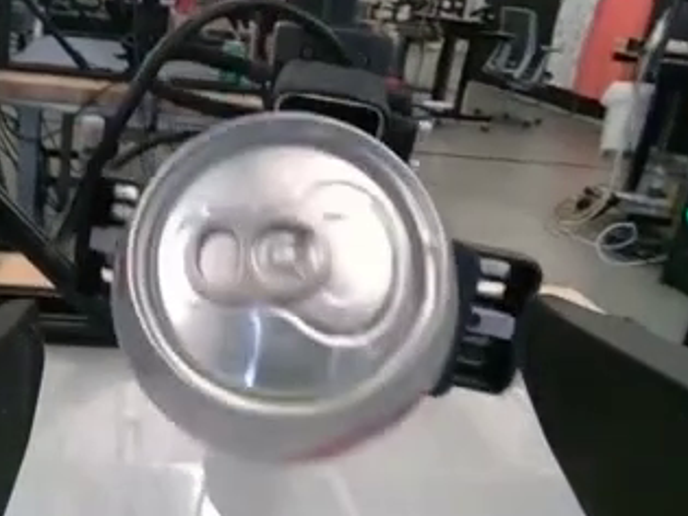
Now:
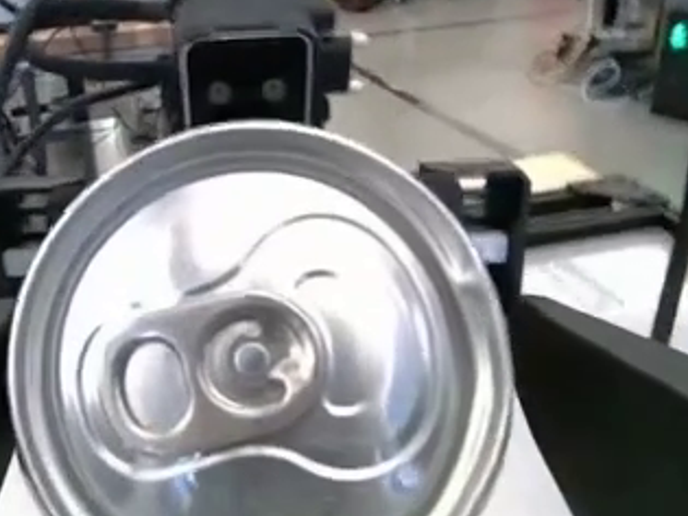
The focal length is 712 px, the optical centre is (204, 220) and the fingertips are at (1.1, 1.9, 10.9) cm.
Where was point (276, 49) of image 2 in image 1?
[353, 114]
